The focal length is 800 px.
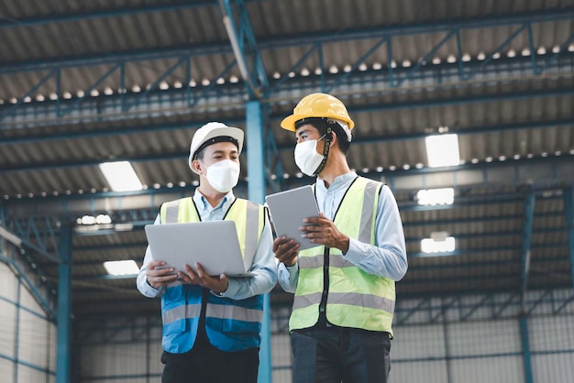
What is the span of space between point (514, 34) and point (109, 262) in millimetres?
17582

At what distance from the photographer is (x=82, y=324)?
33.9 meters

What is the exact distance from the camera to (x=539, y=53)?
20781 millimetres

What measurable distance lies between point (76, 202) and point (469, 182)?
12.6m

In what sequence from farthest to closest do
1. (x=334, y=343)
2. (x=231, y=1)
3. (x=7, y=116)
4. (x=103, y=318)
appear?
(x=103, y=318), (x=7, y=116), (x=231, y=1), (x=334, y=343)

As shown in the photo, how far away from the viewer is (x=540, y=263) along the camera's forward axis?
100 feet

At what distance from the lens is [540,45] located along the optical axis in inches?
808

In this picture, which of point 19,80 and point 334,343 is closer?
point 334,343

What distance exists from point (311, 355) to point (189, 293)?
3.09ft

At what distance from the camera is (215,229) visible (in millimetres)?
4676

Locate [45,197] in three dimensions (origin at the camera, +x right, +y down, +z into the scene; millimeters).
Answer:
(-7925, 195, 26203)

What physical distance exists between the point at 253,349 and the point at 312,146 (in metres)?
1.33

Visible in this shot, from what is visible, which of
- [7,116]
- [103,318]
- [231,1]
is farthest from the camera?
[103,318]

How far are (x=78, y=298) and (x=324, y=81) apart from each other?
17.0 meters

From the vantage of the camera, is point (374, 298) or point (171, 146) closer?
point (374, 298)

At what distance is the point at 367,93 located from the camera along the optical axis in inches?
846

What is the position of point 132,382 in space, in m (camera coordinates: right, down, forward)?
(-6.33, 7.84, 32.75)

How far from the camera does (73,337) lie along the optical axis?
33.8 metres

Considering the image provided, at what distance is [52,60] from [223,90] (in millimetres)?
4483

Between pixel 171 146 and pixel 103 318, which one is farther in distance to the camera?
pixel 103 318

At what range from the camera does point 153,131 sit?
23000mm

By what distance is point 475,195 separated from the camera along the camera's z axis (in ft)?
83.4

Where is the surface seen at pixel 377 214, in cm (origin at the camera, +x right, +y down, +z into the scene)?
(54, 14, 481)
